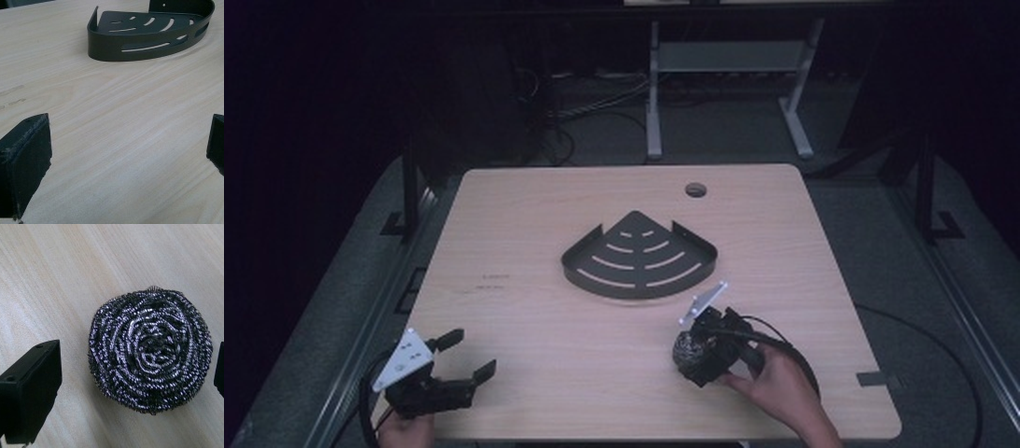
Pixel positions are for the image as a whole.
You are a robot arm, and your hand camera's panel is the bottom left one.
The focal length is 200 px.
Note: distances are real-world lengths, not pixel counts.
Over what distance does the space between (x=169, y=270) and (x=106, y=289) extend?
42mm

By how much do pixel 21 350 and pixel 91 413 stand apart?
0.190 ft

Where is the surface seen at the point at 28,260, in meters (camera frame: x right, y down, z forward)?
(-0.055, -0.049, 0.135)

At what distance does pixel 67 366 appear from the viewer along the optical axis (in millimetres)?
125

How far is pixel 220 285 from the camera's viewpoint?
4.93 inches

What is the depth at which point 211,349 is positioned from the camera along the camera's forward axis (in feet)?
0.297

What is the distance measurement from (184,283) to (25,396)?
109 millimetres

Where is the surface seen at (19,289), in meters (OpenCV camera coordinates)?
(-0.060, -0.030, 0.133)

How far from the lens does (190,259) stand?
0.128 metres

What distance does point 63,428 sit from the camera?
122mm

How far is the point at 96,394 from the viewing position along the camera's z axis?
12.3 cm

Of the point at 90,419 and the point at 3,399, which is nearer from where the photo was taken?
the point at 3,399

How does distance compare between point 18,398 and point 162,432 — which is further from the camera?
point 162,432

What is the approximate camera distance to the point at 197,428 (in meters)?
0.117

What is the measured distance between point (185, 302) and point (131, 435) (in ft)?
0.269

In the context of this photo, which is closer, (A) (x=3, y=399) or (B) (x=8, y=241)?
(A) (x=3, y=399)

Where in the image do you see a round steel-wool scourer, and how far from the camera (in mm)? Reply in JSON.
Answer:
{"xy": [149, 348], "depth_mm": 85}

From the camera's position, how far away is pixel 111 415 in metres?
0.121
